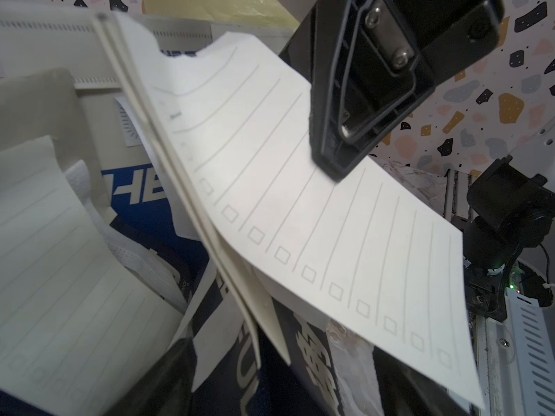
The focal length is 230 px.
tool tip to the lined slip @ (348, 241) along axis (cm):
0.9
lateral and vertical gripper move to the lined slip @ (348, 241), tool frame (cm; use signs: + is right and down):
2.3, -4.2
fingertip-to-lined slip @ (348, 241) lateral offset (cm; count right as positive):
2.3
